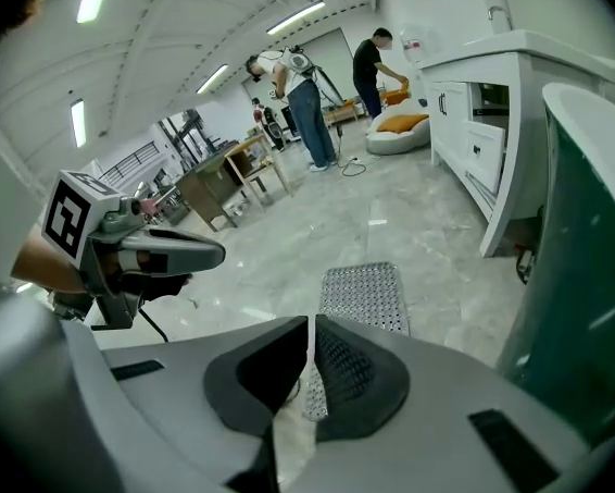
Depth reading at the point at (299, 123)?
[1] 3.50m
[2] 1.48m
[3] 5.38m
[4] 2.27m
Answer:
2
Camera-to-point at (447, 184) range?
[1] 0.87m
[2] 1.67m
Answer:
1
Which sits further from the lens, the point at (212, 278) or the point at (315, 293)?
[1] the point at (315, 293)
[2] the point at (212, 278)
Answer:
2
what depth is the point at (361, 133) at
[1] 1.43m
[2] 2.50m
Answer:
2
